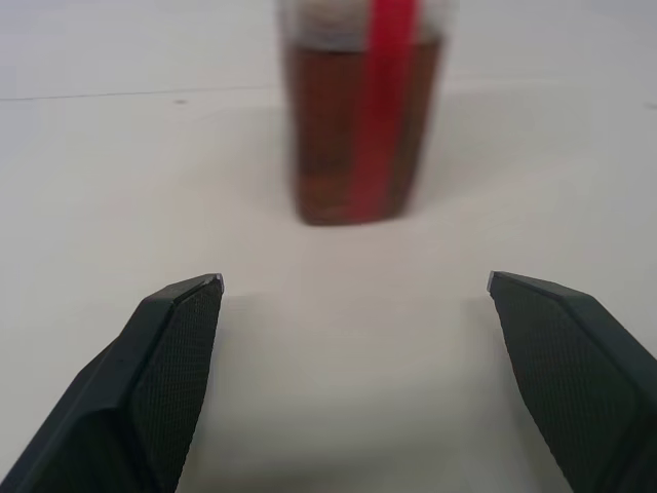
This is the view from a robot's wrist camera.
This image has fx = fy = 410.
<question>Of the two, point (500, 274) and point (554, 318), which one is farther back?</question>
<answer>point (500, 274)</answer>
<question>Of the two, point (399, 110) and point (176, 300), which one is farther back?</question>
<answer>point (399, 110)</answer>
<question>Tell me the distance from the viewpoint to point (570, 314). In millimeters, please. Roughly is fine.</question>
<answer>71</answer>
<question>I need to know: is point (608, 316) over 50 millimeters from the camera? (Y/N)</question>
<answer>Y.</answer>
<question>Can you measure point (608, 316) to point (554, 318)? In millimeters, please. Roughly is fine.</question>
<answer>8</answer>
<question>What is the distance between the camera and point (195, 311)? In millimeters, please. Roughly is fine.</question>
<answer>83</answer>
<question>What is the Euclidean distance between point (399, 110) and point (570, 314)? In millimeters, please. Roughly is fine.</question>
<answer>66</answer>
